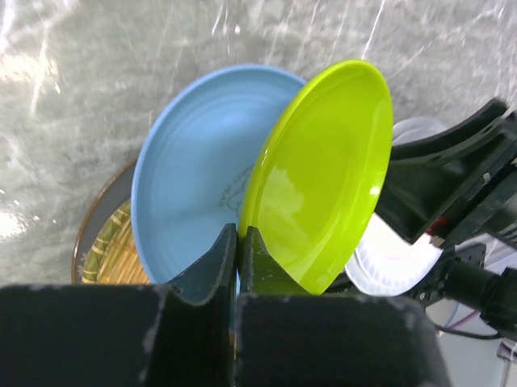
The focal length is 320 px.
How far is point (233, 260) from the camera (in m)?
0.102
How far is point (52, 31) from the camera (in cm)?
20.1
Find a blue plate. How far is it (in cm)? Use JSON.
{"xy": [202, 148], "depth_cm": 22.6}
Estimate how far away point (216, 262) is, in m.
0.097
